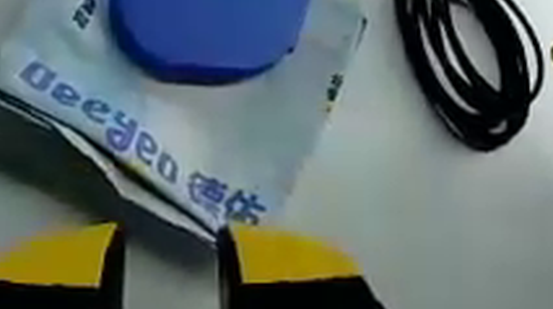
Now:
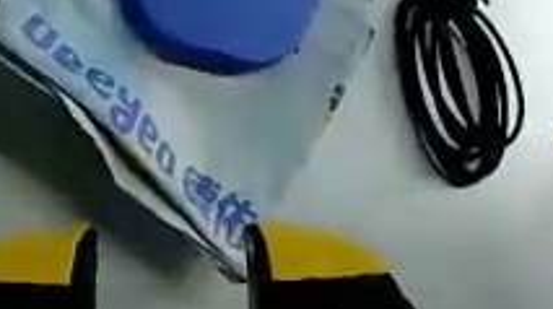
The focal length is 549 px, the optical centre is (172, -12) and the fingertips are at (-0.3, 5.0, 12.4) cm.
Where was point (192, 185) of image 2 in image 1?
[198, 189]
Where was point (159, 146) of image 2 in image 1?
[160, 158]
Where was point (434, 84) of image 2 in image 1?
[443, 55]
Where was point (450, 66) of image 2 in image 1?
[456, 35]
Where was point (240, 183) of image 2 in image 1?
[246, 180]
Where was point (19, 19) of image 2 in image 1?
[18, 67]
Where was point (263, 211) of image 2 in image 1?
[271, 203]
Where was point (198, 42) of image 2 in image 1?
[191, 60]
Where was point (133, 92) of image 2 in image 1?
[130, 114]
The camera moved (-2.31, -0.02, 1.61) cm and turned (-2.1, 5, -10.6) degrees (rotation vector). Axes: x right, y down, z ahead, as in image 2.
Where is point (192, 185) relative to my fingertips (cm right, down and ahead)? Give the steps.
Match in image 1: (198, 189)
Lens distortion: small
With the camera's turn undone = (198, 189) rotated by (2.1, -5, 10.6) degrees = (115, 164)
Disparity in x = 115 - 192 = -77 px
Pixels from centre = 115 - 172 = -57 px
Depth = (focal length * move right - pixels from centre * move ahead) / disparity = (549 * (-2.31) - (-57) * 1.61) / (-77) = (-1268.19 - (-91.77)) / (-77) = -1176.42 / (-77) = 15.3 cm
Right of the camera: about 0.6 cm
Down from the camera: about 5.8 cm
Offset = (right, down, depth) - fingertips = (0.6, 5.8, 15.3) - (-0.3, 5.0, 12.4) = (0.9, 0.8, 2.9) cm
Is that point where the fingertips would close? no
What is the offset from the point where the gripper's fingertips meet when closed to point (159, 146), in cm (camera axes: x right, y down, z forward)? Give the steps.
Match in image 1: (160, 158)
Lens distortion: small
With the camera's turn undone = (160, 158) rotated by (2.1, -5, 10.6) degrees = (83, 128)
Disparity in x = 83 - 159 = -76 px
Pixels from centre = 83 - 172 = -89 px
Depth = (focal length * move right - pixels from centre * move ahead) / disparity = (549 * (-2.31) - (-89) * 1.61) / (-76) = (-1268.19 - (-143.29)) / (-76) = -1124.9 / (-76) = 14.8 cm
Right of the camera = (x - centre x) * depth / focal length = (159 - 172) * 14.8 / 549 = -0.4 cm
Down from the camera = (y - centre y) * depth / focal length = (146 - (-12)) * 14.8 / 549 = 4.3 cm
Offset = (right, down, depth) - fingertips = (-0.4, 4.3, 14.8) - (-0.3, 5.0, 12.4) = (-0.1, -0.7, 2.4) cm
Is that point where the fingertips would close? no
